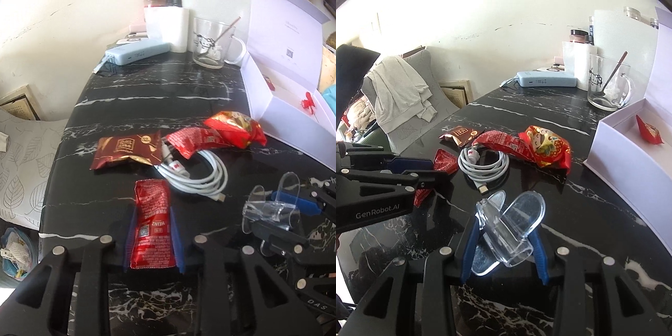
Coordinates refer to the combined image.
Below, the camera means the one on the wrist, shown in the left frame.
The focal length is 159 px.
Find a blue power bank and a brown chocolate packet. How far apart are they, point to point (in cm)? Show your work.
Blue power bank: at (135, 53), depth ≈ 27.3 cm
Brown chocolate packet: at (128, 151), depth ≈ 14.6 cm
Gap in the image plane ≈ 22.5 cm
Depth gap = 27.3 - 14.6 = 12.7 cm
Total distance = sqrt(gap in the image plane^2 + depth gap^2) = sqrt(22.5^2 + 12.7^2) = 25.8 cm
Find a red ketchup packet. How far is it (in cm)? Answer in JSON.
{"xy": [152, 222], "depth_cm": 10.5}
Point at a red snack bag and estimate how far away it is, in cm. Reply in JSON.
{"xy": [236, 128], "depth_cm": 13.5}
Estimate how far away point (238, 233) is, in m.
0.12
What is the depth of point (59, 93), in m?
0.58
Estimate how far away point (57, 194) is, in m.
0.14
